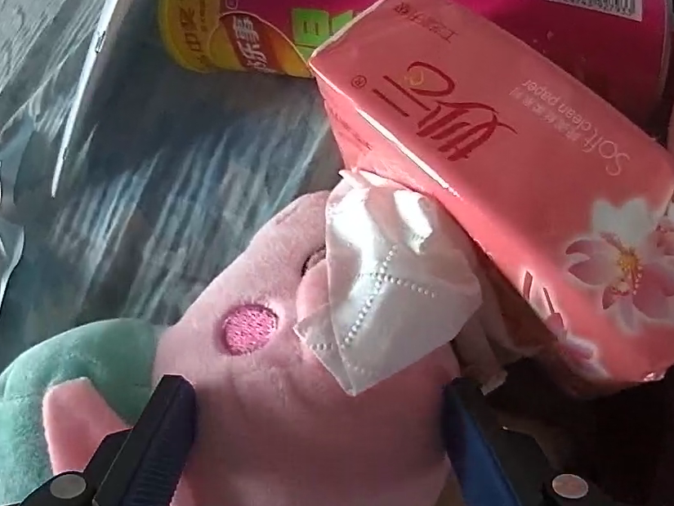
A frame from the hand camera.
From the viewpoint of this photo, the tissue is 10.1cm away.
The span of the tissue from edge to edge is 4.1cm.
